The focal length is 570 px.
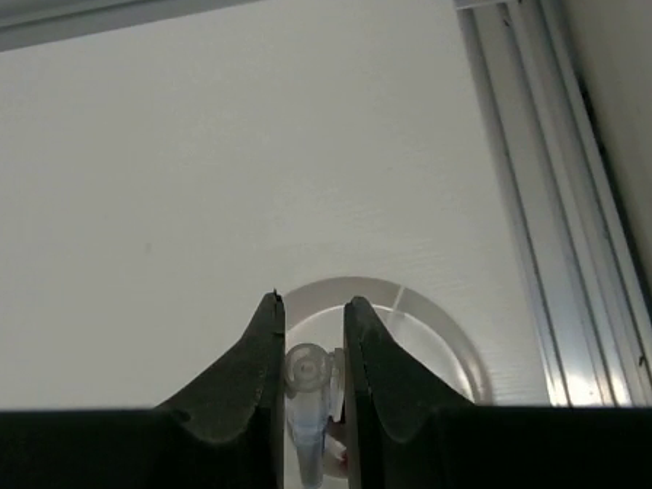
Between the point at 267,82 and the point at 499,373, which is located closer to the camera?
the point at 499,373

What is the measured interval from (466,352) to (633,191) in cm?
18.7

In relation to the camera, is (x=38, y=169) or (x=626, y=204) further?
(x=38, y=169)

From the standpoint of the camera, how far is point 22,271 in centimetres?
45.1

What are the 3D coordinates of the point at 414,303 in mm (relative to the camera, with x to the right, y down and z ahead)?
(62, 41, 404)

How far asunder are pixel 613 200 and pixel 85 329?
1.383ft

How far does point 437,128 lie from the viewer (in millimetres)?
442

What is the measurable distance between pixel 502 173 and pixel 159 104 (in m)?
0.287

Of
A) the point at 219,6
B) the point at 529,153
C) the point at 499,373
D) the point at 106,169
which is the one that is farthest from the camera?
the point at 219,6

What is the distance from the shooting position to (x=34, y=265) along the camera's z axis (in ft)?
1.482

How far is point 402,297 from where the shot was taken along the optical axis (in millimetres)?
406

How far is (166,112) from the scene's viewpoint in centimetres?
47.8

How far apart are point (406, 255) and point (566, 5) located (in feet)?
0.886

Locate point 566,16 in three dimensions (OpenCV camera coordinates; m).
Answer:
(0.208, -0.197, 0.485)

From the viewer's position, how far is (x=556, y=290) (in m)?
0.408

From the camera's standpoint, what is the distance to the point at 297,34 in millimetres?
486

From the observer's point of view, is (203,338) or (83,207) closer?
(203,338)

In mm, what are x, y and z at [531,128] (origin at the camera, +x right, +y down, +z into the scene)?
(162, -91, 446)

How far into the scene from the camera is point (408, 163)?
1.431ft

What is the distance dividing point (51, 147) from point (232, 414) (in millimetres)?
474

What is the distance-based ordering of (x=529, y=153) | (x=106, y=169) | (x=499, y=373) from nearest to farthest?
(x=499, y=373) → (x=529, y=153) → (x=106, y=169)

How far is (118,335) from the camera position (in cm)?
42.5

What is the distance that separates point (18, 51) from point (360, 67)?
0.319 m
